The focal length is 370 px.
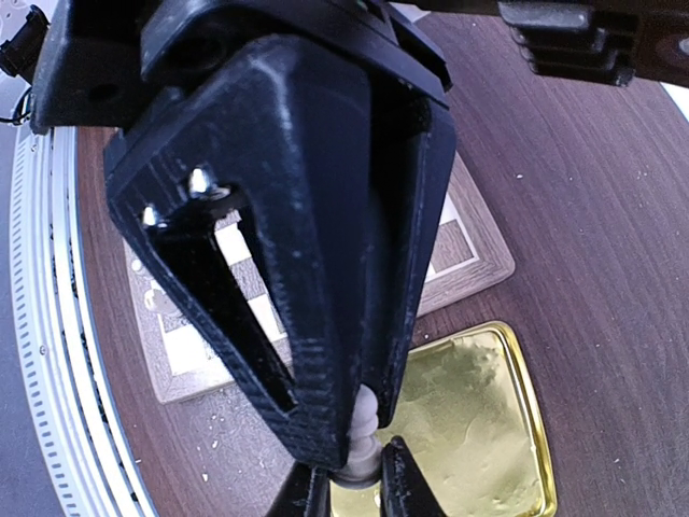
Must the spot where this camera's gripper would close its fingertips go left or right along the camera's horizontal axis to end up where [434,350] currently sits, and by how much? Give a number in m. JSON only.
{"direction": "right", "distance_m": 0.060}

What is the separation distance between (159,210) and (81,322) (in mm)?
332

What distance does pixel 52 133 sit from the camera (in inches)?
14.21

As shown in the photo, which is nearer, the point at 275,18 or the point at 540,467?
the point at 275,18

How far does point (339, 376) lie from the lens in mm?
61

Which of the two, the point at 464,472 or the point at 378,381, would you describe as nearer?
the point at 378,381

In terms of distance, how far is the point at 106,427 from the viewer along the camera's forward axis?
261 millimetres

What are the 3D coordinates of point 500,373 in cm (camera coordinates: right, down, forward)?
(11.2, 8.8, 24.8)

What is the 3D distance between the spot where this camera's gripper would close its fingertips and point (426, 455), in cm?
18.1

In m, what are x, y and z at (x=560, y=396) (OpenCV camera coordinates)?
(0.166, 0.111, 0.241)

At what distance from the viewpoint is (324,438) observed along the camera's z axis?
0.224ft

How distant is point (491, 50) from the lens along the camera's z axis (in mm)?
331

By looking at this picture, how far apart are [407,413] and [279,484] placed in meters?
0.114

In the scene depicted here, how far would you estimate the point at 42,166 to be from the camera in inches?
13.47

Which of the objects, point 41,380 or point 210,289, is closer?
point 210,289

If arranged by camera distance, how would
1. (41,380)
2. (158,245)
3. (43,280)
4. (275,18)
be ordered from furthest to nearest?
(43,280)
(41,380)
(158,245)
(275,18)

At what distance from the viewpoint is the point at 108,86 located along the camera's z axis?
5.1 centimetres

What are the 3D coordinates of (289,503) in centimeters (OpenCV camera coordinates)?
(-1.2, 5.0, 6.1)

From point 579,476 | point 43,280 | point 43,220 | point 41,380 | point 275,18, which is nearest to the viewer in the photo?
point 275,18

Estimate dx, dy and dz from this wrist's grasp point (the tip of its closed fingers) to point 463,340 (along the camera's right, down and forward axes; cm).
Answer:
(8.2, 0.8, 16.5)

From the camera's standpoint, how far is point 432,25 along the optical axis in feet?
1.132

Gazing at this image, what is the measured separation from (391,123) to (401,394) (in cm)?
21.9

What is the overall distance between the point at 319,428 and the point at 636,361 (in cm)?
31.2

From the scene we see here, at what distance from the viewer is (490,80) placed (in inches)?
12.59

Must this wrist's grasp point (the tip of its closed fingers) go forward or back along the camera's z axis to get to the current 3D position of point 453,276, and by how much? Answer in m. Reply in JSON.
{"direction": "forward", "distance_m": 0.151}

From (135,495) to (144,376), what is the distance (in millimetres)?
118

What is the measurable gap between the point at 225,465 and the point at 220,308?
0.794 feet
